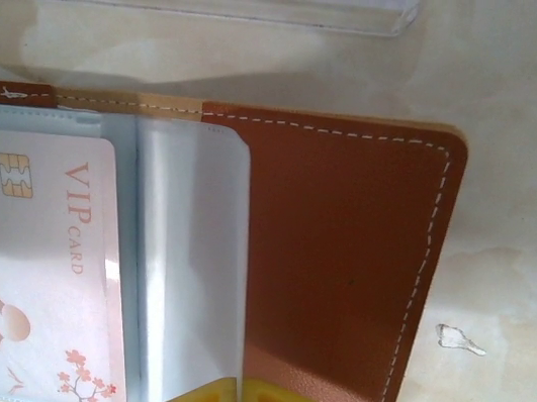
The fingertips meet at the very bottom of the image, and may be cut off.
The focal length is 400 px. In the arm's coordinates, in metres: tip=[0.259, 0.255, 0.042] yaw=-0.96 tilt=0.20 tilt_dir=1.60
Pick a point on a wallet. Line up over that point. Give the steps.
Wallet: at (281, 231)
Where the gripper would land: (255, 332)
Error right in the picture ≈ 0.007 m
Error up in the picture ≈ 0.032 m
Picture right, in the arm's axes = (cos(yaw), sin(yaw)) = (cos(-0.96), sin(-0.96)) = (0.574, -0.819)
Picture up, in the arm's axes = (-sin(yaw), cos(yaw)) = (0.819, 0.574)
Move = error right * picture right + error up * picture up = 0.007 * (0.574, -0.819) + 0.032 * (0.819, 0.574) = (0.030, 0.013) m
Goal = tip + move = (0.259, 0.255) + (0.030, 0.013) = (0.289, 0.268) m
Distance to move = sqrt(0.030^2 + 0.013^2) = 0.033 m
Lined up to begin with (within 0.02 m)? 0.033 >= 0.02, so no
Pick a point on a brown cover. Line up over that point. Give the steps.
Brown cover: at (353, 196)
Where the gripper would land: (255, 332)
Error right in the picture ≈ 0.025 m
Error up in the picture ≈ 0.042 m
Picture right, in the arm's axes = (cos(yaw), sin(yaw)) = (cos(-0.96), sin(-0.96)) = (0.574, -0.819)
Picture up, in the arm's axes = (-sin(yaw), cos(yaw)) = (0.819, 0.574)
Move = error right * picture right + error up * picture up = 0.025 * (0.574, -0.819) + 0.042 * (0.819, 0.574) = (0.049, 0.004) m
Goal = tip + move = (0.259, 0.255) + (0.049, 0.004) = (0.308, 0.259) m
Distance to move = sqrt(0.049^2 + 0.004^2) = 0.049 m
Lined up to begin with (within 0.02 m)? 0.049 >= 0.02, so no
